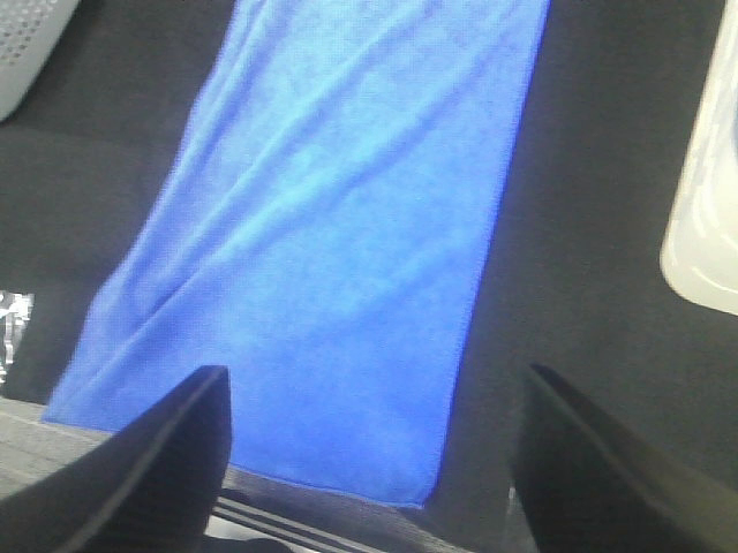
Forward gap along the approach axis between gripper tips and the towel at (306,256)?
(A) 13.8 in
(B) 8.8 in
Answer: A
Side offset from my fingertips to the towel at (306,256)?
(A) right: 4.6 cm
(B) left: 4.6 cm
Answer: B
